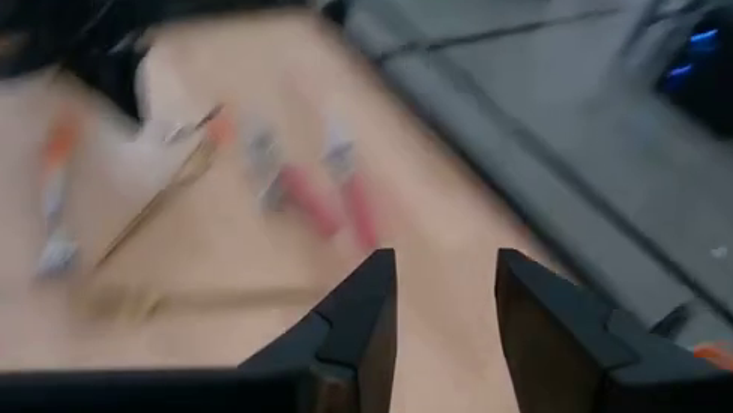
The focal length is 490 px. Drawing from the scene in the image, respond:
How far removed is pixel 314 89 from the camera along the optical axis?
66.9 cm

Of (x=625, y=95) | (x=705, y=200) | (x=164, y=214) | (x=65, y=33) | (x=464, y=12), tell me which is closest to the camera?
(x=65, y=33)

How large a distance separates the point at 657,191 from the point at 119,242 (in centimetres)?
223.6

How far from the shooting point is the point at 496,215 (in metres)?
0.559

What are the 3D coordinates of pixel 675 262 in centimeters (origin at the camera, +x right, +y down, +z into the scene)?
(120.4, 21.8, 181.3)

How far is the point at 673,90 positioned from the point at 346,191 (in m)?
2.878

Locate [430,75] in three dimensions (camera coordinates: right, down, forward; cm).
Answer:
(31.8, -64.7, 239.1)

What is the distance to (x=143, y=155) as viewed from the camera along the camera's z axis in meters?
0.537

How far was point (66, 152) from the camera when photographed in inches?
20.59

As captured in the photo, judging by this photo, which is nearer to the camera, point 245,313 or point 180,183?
point 245,313

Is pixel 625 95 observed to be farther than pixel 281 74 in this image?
Yes

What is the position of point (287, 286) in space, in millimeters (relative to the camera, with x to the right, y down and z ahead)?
(-71, 73, 456)

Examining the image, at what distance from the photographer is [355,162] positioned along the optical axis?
1.914ft

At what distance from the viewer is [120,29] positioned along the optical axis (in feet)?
1.350

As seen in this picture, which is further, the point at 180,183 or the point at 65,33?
the point at 180,183

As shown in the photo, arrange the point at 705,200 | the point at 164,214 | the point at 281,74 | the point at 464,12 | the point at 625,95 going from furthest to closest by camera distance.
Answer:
the point at 464,12
the point at 625,95
the point at 705,200
the point at 281,74
the point at 164,214

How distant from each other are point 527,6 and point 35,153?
10.827 feet

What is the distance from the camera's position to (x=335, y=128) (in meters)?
0.621

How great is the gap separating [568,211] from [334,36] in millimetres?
1456

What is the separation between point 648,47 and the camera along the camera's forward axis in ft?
9.580

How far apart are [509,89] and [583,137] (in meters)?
0.445

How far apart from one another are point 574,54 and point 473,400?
291.2 centimetres

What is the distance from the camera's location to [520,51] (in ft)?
9.023
